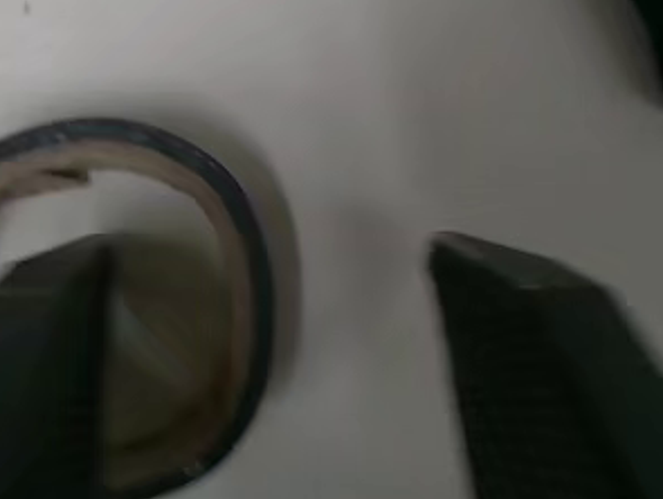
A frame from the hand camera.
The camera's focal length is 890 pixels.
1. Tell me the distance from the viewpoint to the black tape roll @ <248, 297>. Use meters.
0.099m from the camera.
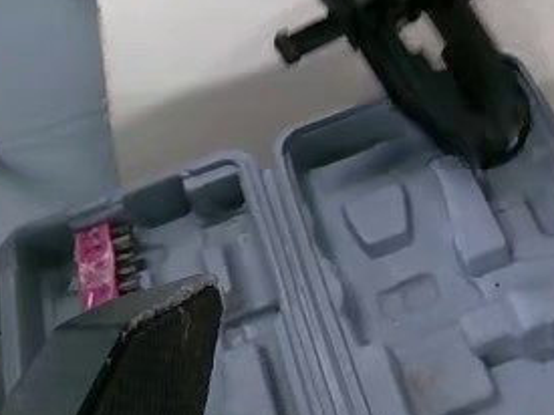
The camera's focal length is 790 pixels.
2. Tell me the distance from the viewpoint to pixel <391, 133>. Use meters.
0.360m from the camera.
